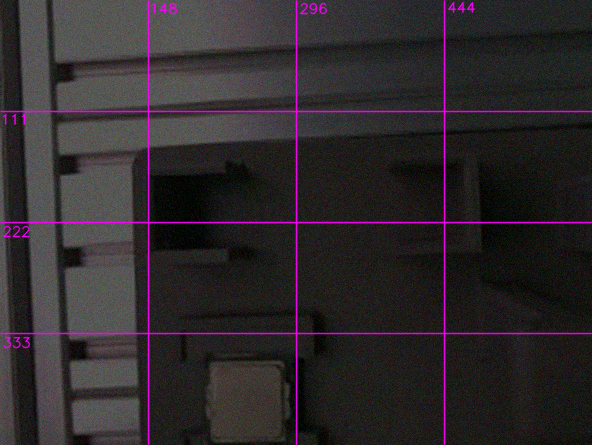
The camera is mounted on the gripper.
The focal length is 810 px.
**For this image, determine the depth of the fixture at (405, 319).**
33.6 cm.

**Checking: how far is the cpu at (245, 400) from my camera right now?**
33.0 cm.

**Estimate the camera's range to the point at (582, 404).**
19.3 cm.

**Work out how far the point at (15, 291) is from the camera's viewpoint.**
36.0 cm.

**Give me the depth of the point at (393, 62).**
34.2 cm.

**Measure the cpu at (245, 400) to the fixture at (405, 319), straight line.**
7.3 cm.

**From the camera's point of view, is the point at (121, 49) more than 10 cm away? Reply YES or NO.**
YES.

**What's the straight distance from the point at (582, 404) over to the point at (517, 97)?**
17.6 cm.

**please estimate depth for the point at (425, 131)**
34.1 cm.

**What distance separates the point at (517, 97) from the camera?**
33.7 cm.

